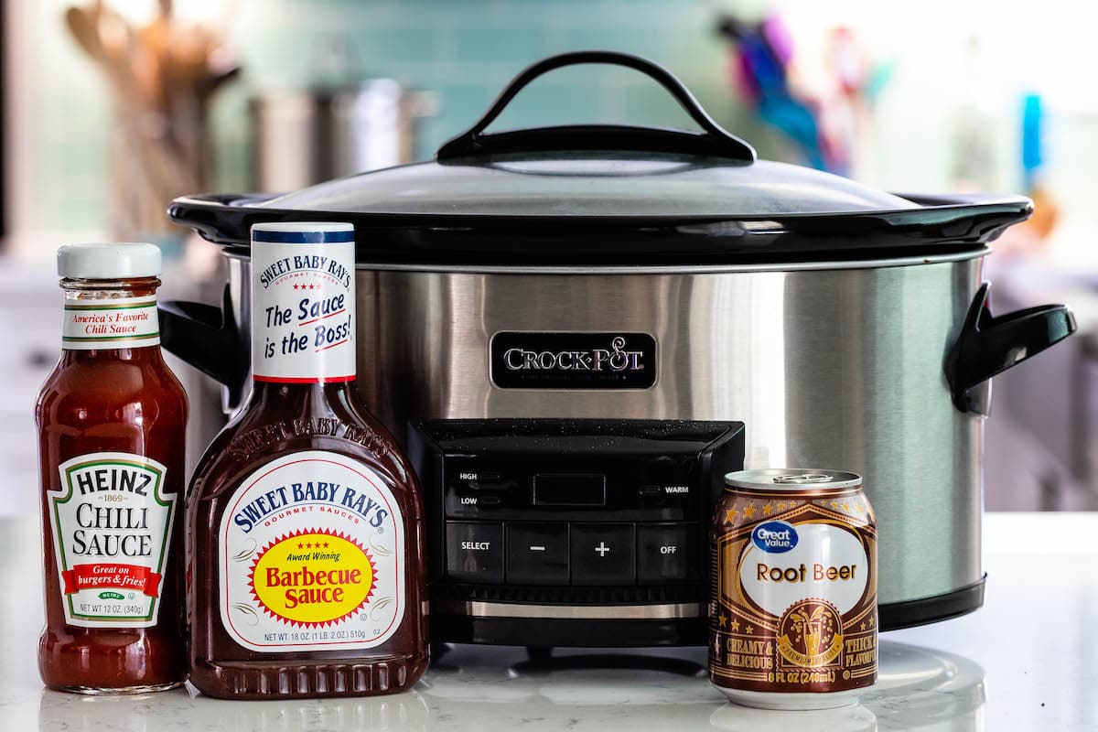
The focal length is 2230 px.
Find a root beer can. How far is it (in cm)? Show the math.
Pixel: (792, 589)
Opposite edges: (792, 708), (795, 468)
Size in pixels = √((795 - 792)² + (708 - 468)²) = 240 px
Real size ≈ 9.8 cm
Distance = focal length × real size / size in pixels = 2230 × 9.8 / 240 = 91.1 cm
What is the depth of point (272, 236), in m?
0.924
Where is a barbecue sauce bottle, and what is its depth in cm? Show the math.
Pixel: (306, 501)
Opposite edges: (302, 225), (306, 696)
Size in pixels = √((306 - 302)² + (696 - 225)²) = 471 px
Real size ≈ 19.5 cm
Distance = focal length × real size / size in pixels = 2230 × 19.5 / 471 = 92.3 cm
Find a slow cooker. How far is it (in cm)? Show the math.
Pixel: (650, 361)
Opposite edges: (169, 308), (1065, 335)
Size in pixels = √((1065 - 169)² + (335 - 308)²) = 896 px
Real size ≈ 39.4 cm
Distance = focal length × real size / size in pixels = 2230 × 39.4 / 896 = 98.1 cm
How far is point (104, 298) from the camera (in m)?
0.926
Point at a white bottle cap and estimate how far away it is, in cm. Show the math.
Pixel: (109, 260)
Opposite edges: (57, 262), (159, 260)
Size in pixels = √((159 - 57)² + (262 - 260)²) = 102 px
Real size ≈ 4.2 cm
Distance = focal length × real size / size in pixels = 2230 × 4.2 / 102 = 91.8 cm
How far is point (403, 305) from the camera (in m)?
0.989
